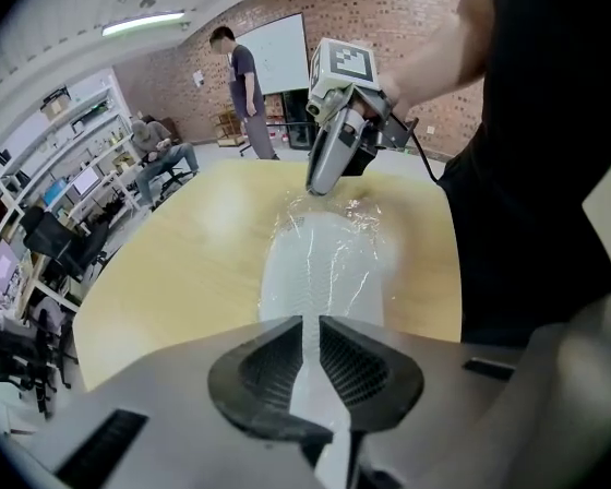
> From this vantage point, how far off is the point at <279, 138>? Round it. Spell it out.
two hundred twenty-one centimetres
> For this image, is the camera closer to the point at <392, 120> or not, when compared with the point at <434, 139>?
yes
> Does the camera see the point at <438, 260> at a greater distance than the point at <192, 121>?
no
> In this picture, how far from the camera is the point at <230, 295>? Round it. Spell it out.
eighteen centimetres
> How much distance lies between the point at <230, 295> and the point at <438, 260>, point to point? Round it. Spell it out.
twenty-five centimetres
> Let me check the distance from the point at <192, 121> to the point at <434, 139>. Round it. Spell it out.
five hundred one centimetres
